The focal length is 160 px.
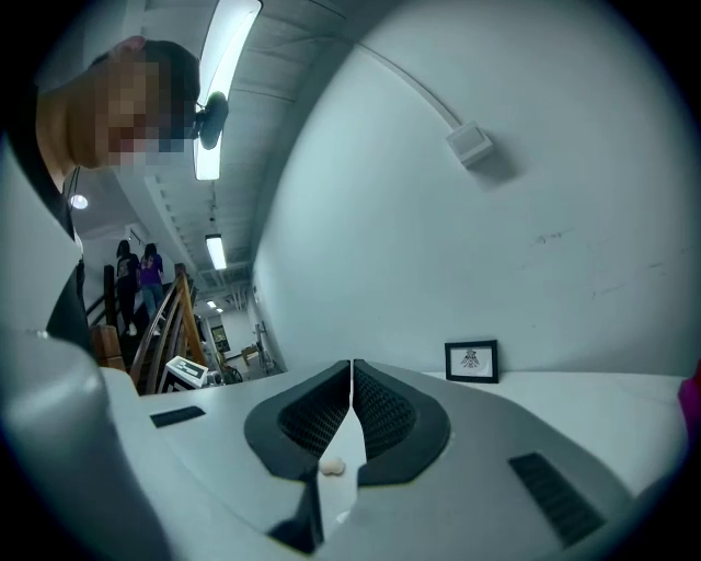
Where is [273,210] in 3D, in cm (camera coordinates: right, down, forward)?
(-73.6, -66.6, 143.3)

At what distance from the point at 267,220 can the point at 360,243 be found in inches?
56.46

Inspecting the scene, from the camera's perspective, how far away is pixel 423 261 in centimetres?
47.2

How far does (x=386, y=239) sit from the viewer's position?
561 millimetres

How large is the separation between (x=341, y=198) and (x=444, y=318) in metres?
0.62

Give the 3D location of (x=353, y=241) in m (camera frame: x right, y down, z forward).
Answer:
(0.011, -0.166, 0.692)

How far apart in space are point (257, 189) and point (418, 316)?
2134mm

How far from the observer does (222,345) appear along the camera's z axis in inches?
150.34

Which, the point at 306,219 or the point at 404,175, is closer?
the point at 404,175

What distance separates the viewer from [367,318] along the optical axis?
72.1 centimetres

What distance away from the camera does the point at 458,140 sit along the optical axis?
0.27m

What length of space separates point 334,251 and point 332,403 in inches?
29.81

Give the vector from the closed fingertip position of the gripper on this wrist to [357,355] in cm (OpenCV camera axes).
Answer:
(4.4, 34.5, 73.2)

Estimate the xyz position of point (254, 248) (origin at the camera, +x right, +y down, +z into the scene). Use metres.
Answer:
(-1.569, -0.534, 2.476)

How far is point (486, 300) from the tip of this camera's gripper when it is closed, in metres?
0.43

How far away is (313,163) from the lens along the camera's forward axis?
0.79 meters

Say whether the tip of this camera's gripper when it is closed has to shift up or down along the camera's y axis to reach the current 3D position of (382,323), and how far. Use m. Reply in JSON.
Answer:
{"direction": "down", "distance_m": 0.122}

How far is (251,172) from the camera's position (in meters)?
1.40

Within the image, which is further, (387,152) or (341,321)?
(341,321)

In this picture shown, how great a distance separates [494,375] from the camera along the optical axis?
31.2 cm

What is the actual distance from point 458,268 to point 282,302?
1.75m

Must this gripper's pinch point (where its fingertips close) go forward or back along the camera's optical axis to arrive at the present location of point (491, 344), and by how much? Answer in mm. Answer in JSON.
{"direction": "forward", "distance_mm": 235}

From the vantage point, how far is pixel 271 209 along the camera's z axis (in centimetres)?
148.2

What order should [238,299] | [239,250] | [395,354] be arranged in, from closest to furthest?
[395,354] < [239,250] < [238,299]

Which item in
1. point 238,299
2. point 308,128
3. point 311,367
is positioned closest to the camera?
point 308,128

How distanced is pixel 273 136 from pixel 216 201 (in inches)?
41.03

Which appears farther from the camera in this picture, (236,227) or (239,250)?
(239,250)
